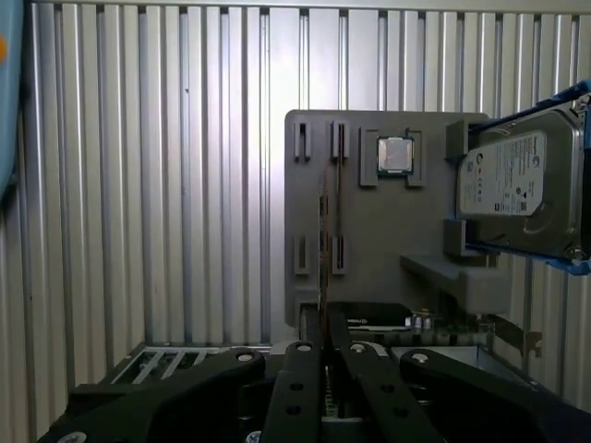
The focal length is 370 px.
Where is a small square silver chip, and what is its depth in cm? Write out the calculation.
Pixel: (396, 155)
Opposite edges: (395, 137), (395, 173)
Span in the image = 173 - 137 = 36 px
True span ≈ 3.4 cm
Depth = focal length · true span / span in the image = 370 · 3.4 / 36 = 34.9 cm
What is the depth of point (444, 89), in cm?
36.1
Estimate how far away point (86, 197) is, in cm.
35.8
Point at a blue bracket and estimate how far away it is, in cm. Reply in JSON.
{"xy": [573, 93], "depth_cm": 22.0}
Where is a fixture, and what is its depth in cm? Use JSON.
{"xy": [388, 230], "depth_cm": 35.9}
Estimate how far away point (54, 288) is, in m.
0.36
